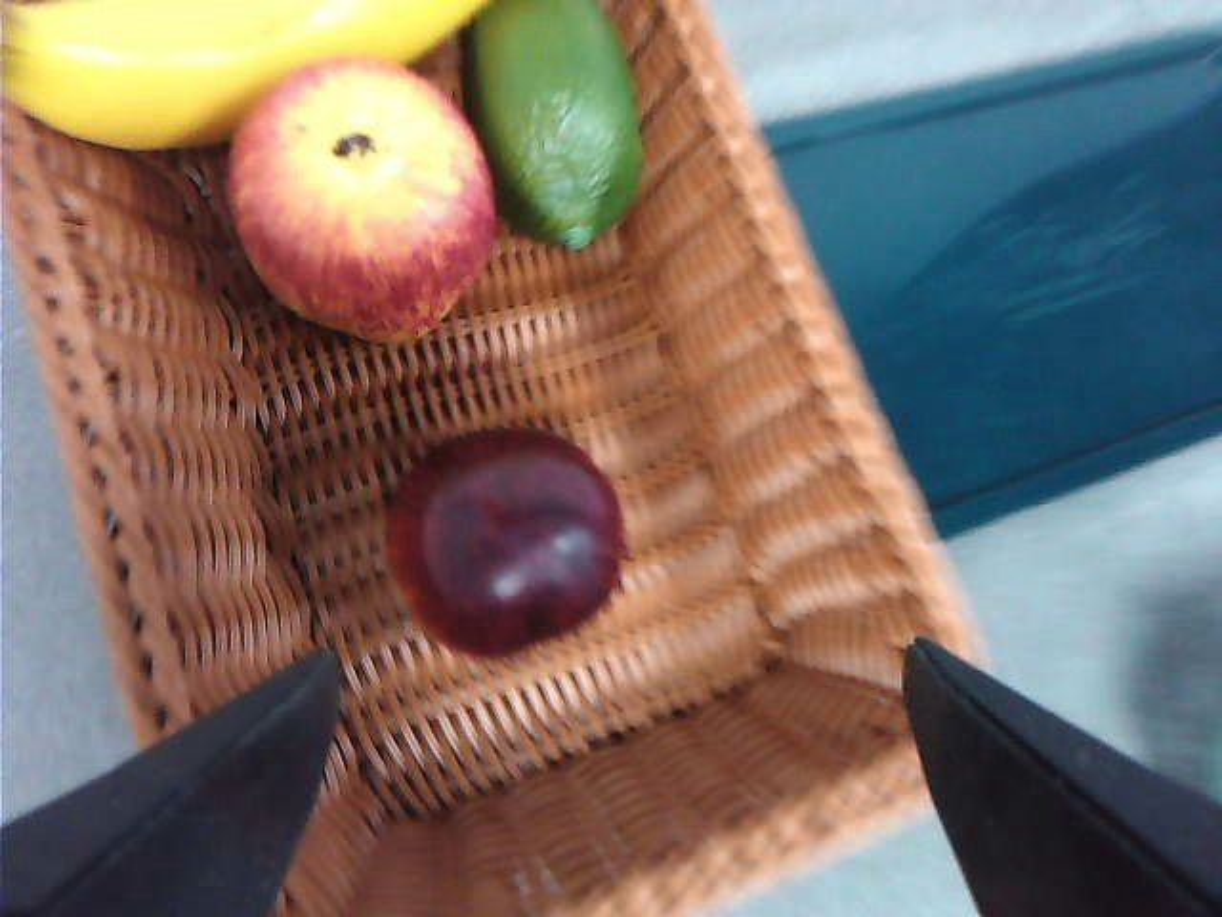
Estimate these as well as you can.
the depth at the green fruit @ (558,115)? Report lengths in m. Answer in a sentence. From the lens, the green fruit @ (558,115) is about 0.245m away.
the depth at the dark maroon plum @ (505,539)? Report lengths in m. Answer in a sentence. From the lens, the dark maroon plum @ (505,539) is about 0.208m away.
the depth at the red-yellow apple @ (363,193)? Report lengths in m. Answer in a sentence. From the lens, the red-yellow apple @ (363,193) is about 0.214m away.
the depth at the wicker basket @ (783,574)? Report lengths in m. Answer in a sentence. From the lens, the wicker basket @ (783,574) is about 0.264m away.
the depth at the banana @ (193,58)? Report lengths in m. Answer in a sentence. From the lens, the banana @ (193,58) is about 0.224m away.
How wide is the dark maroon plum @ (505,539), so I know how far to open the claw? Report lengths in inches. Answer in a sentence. A gripper closing on the dark maroon plum @ (505,539) needs an opening of about 2.4in.
